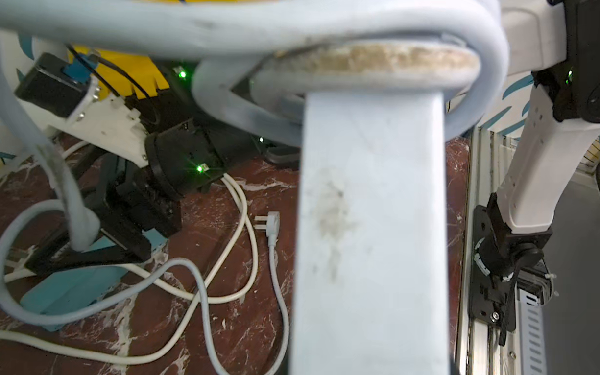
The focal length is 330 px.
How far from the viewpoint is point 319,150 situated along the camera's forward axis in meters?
0.061

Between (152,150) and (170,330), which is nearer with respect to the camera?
(152,150)

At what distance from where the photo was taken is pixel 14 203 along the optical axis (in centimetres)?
56.4

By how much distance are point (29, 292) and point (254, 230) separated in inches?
9.97

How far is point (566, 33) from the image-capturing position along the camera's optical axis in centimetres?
19.7

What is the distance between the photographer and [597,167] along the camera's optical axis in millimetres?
625

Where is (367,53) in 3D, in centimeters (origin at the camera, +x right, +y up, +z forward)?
(1.2, 2.3, 5.6)

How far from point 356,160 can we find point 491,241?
513mm

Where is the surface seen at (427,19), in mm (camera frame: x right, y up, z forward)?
(24, 29, 55)

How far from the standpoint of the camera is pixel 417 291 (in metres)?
0.056

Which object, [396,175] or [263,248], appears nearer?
[396,175]

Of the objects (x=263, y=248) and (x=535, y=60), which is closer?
(x=535, y=60)

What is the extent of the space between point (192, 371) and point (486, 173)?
588 millimetres

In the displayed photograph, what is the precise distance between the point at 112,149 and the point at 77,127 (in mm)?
26

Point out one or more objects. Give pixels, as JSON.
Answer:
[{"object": "cord", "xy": [253, 24]}]

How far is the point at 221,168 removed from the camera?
1.049ft

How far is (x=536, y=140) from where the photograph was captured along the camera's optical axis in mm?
297

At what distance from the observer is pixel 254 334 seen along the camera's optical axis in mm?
473
